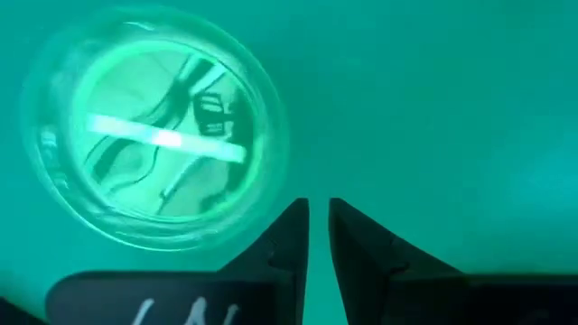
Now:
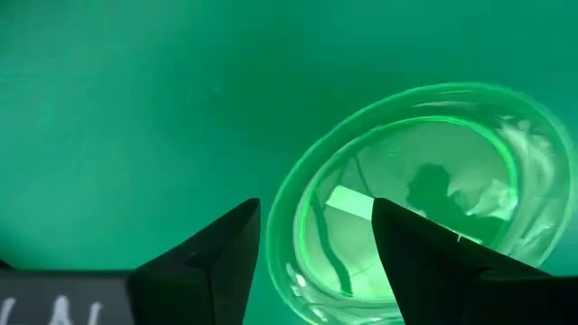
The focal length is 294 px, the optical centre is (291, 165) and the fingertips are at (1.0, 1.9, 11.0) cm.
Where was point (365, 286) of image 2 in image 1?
[143, 198]
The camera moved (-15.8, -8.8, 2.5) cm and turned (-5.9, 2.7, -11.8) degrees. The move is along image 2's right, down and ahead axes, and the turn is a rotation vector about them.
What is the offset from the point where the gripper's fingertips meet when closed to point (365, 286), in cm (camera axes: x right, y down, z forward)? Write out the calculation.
Same point in image 1: (143, 198)
Lens distortion: small
Without the rotation = (143, 198) rotated by (5.9, -2.7, 11.8) degrees = (125, 135)
Parallax in x = 125 - 365 = -240 px
Pixels from centre = 125 - 291 = -166 px
Depth = (focal length * move right - pixels from centre * move ahead) / parallax = (294 * (-15.8) - (-166) * 2.5) / (-240) = (-4645.2 - (-415)) / (-240) = -4230.2 / (-240) = 17.6 cm
Right of the camera = (x - centre x) * depth / focal length = (365 - 291) * 17.6 / 294 = 4.4 cm
Down from the camera = (y - centre y) * depth / focal length = (286 - 165) * 17.6 / 294 = 7.2 cm
Offset = (right, down, depth) - fingertips = (4.4, 7.2, 17.6) - (1.0, 1.9, 11.0) = (3.4, 5.3, 6.6) cm
Would closing now pinch that exact spot? no
